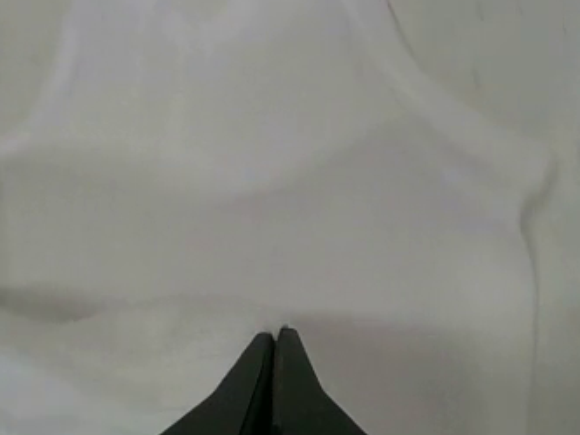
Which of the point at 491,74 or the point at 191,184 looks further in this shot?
the point at 191,184

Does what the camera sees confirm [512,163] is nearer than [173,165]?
Yes

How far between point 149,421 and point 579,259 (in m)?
0.232

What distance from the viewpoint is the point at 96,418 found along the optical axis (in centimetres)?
36.3

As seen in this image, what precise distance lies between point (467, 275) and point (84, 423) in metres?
0.225

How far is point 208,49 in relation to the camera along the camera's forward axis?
337mm

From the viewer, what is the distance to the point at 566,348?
0.768 feet

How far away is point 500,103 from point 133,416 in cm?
24.2

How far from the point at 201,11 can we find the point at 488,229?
0.178 metres

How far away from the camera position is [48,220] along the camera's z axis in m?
0.422

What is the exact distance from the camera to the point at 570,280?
233mm

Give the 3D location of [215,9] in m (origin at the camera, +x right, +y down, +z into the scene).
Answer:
(-0.035, -0.099, 0.333)

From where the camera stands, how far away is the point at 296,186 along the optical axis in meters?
0.305

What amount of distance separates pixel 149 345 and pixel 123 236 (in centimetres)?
6.1

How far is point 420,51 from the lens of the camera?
26.8 centimetres

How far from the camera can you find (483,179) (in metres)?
0.252

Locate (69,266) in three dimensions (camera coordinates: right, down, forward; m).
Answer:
(-0.131, 0.029, 0.409)

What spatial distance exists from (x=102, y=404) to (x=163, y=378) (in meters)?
0.039

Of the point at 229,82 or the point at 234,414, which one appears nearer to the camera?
the point at 234,414

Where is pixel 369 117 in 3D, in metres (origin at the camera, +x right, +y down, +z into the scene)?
(0.032, -0.040, 0.282)

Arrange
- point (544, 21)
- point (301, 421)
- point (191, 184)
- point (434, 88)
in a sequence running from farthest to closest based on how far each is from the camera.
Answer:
1. point (191, 184)
2. point (434, 88)
3. point (544, 21)
4. point (301, 421)

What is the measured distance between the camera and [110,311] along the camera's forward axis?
386 mm

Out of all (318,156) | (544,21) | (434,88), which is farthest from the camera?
(318,156)
